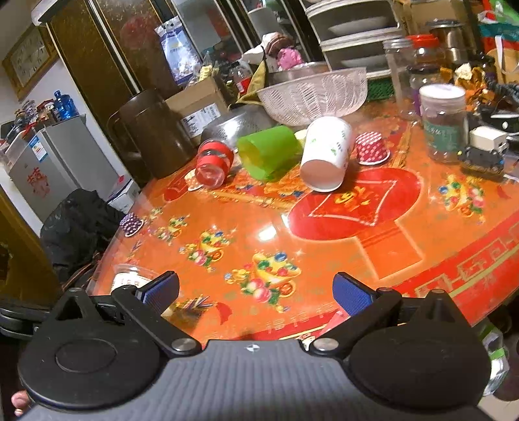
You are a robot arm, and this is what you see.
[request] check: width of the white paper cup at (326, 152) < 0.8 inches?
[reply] No
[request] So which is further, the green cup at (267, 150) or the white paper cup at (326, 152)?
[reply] green cup
